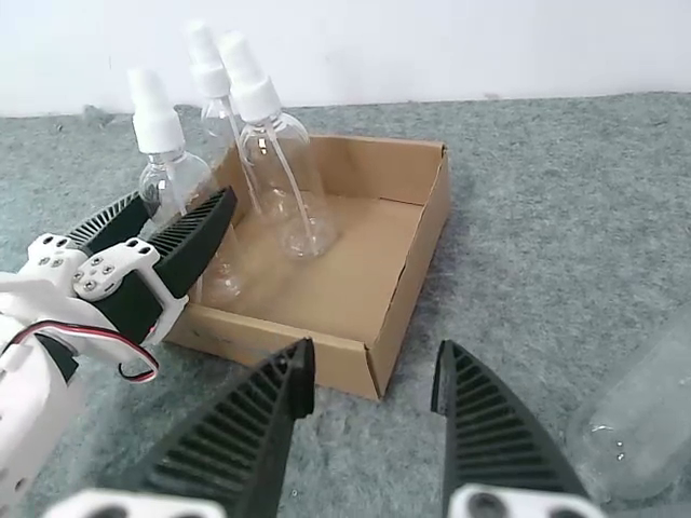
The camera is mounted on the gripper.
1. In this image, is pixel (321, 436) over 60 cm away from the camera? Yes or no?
no
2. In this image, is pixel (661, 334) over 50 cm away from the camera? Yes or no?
no
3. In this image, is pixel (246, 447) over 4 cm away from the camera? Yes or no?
yes
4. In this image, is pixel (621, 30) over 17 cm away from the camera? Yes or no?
yes
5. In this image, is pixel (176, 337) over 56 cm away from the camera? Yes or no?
no
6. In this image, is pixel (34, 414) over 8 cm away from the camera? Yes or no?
yes
